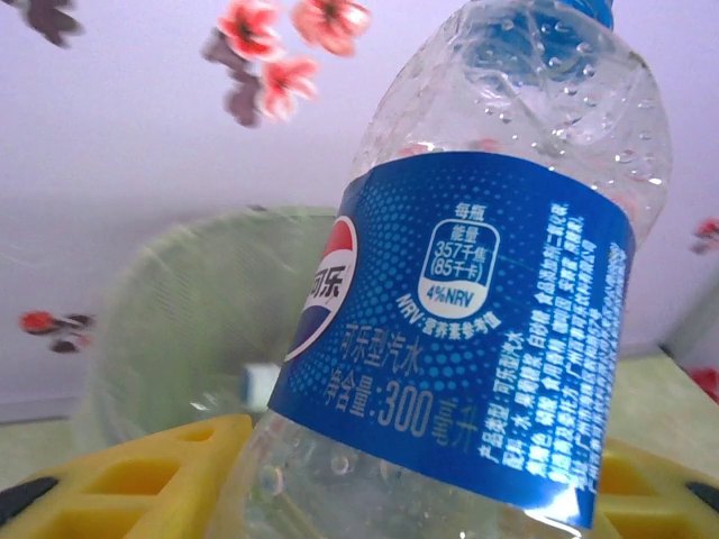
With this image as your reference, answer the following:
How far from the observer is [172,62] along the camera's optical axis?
1.092 ft

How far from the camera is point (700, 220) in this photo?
61.0 cm

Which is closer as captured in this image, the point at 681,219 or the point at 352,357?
the point at 352,357

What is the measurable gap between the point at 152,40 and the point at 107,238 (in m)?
0.180

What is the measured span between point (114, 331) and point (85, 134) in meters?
0.210

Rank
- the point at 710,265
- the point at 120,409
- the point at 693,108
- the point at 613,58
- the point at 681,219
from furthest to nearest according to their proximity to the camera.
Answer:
1. the point at 710,265
2. the point at 681,219
3. the point at 693,108
4. the point at 120,409
5. the point at 613,58

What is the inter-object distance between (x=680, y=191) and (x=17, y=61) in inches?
27.74

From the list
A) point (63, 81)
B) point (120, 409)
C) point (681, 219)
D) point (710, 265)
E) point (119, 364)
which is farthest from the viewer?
point (710, 265)

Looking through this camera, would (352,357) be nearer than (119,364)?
Yes

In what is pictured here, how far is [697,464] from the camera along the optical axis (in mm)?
570

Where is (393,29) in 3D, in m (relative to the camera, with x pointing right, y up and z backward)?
(0.028, 0.197, -0.360)

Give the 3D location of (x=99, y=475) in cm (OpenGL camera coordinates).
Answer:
(-3.9, -3.1, -6.5)

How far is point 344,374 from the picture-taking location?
0.197 ft

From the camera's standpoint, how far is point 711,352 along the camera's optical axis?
735mm

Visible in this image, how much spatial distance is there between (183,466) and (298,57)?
0.351 metres

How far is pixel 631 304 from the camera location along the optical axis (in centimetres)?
69.2

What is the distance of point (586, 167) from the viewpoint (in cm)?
6.7

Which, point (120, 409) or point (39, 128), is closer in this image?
point (120, 409)

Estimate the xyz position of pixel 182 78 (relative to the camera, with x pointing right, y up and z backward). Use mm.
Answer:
(-138, 149, -341)

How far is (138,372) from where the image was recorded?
0.765ft

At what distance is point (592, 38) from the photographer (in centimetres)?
7.7

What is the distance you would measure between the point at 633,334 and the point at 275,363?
642mm

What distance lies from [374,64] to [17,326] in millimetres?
424
